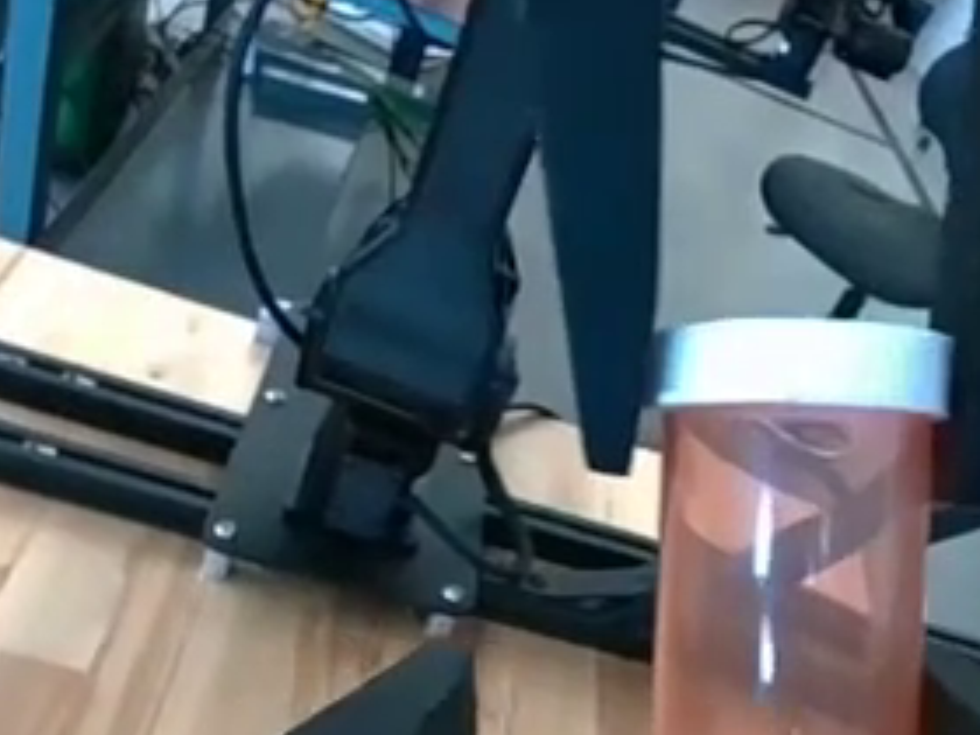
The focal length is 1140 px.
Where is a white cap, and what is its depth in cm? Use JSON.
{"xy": [866, 365], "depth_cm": 9.7}
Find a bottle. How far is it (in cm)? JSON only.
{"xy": [806, 400], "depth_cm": 9.7}
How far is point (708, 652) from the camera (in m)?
0.100
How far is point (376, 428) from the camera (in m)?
0.499
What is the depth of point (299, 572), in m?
0.513
